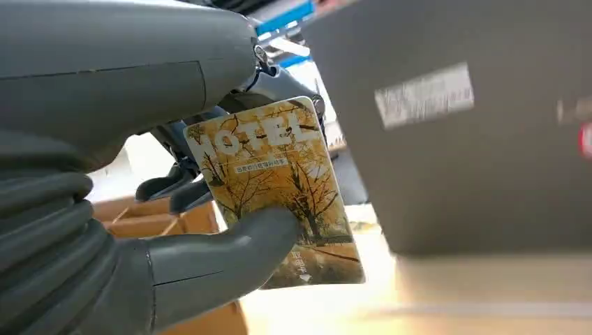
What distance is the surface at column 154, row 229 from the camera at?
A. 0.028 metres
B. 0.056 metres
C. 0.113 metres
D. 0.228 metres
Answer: D.
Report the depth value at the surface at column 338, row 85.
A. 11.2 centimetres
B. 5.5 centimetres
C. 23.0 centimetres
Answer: C.
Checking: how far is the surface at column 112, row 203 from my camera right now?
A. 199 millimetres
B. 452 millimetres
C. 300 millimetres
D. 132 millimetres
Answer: C.
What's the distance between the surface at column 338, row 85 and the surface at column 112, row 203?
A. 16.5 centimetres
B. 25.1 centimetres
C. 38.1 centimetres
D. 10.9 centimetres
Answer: B.
